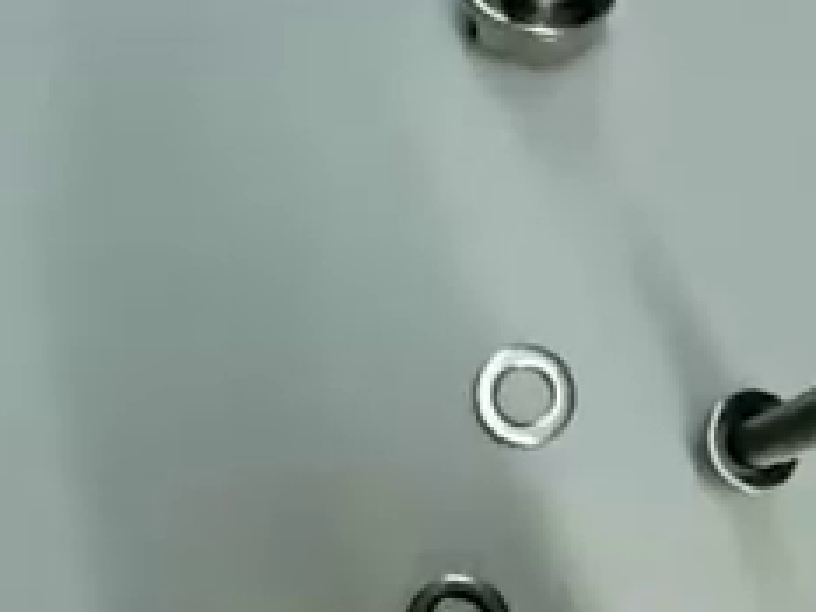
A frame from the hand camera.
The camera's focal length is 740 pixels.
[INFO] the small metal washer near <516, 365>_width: 0.018 metres
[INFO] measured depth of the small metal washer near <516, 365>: 0.139 metres
